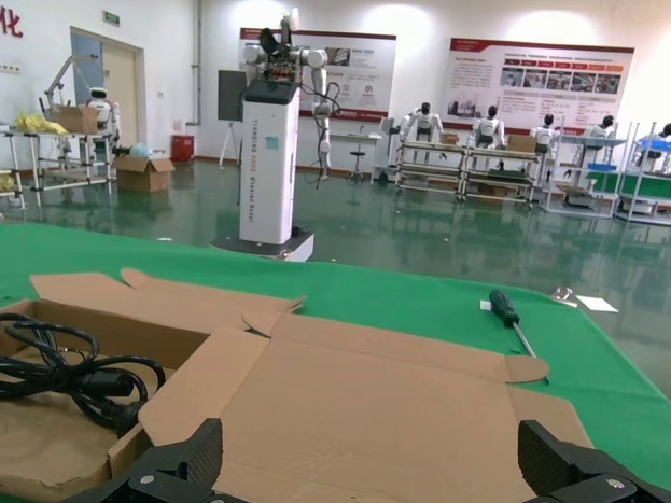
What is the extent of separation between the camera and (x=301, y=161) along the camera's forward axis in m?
5.958

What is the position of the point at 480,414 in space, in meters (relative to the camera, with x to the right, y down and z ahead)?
(0.118, 0.132, 0.339)

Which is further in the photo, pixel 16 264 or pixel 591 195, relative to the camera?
pixel 591 195

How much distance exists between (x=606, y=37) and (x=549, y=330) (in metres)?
6.582

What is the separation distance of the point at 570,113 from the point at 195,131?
567.0 cm

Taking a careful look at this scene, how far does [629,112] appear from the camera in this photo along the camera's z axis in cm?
563.5

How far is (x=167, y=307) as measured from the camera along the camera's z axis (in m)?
0.535

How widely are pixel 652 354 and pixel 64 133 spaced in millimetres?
5088

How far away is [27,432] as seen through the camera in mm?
348

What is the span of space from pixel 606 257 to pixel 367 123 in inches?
148.16

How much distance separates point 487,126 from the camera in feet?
19.062

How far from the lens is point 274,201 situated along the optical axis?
2.554m

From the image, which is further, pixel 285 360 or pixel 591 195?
pixel 591 195

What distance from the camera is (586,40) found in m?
5.567

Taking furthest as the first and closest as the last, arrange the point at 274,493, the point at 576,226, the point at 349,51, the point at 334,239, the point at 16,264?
the point at 349,51
the point at 576,226
the point at 334,239
the point at 16,264
the point at 274,493

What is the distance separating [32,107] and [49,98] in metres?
0.200

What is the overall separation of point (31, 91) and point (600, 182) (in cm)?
685.6

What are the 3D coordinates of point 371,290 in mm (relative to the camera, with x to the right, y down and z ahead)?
(61, 67, 726)

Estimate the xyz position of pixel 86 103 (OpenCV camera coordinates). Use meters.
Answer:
(-2.831, -1.680, 4.785)

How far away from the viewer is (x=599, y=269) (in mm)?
3504

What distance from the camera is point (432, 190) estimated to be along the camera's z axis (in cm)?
606.0

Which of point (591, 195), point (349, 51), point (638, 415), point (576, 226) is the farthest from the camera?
point (349, 51)

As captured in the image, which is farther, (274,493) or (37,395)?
(37,395)
